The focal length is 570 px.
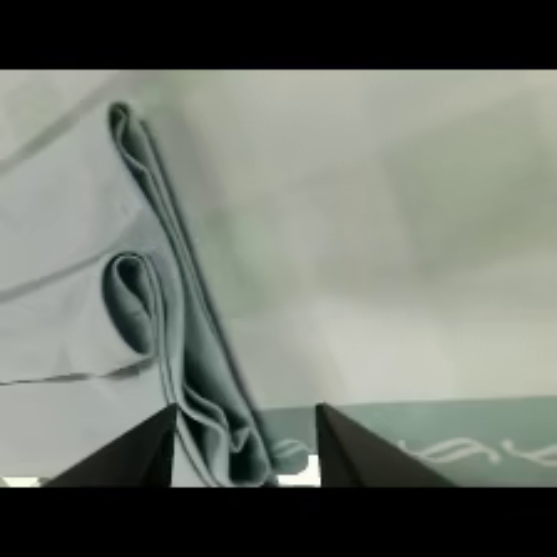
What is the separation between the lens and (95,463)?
0.142 meters

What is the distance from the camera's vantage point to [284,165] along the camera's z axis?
0.191 meters

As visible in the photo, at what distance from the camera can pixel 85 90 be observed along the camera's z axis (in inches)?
9.10

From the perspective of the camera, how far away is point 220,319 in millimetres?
243

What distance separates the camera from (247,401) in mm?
255

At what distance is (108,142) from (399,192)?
0.122 m

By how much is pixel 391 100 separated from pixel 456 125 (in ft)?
0.065

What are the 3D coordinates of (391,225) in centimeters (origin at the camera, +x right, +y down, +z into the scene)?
(4.7, -2.6, 17.8)

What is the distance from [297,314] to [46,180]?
14.2 cm

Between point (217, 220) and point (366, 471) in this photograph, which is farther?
point (217, 220)

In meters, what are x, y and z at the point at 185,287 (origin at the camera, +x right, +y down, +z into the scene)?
(-0.024, -0.010, 0.245)

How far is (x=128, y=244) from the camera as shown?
0.821ft

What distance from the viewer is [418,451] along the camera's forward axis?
20.9 cm

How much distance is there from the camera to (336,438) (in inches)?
6.54

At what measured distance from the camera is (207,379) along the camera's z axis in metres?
0.256

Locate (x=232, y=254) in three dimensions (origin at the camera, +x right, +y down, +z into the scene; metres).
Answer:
(-0.004, -0.021, 0.223)

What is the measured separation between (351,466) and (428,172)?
8.6cm

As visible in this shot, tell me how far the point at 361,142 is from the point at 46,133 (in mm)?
153

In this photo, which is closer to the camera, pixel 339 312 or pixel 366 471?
pixel 366 471

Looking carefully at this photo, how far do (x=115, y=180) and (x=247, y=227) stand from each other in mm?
65
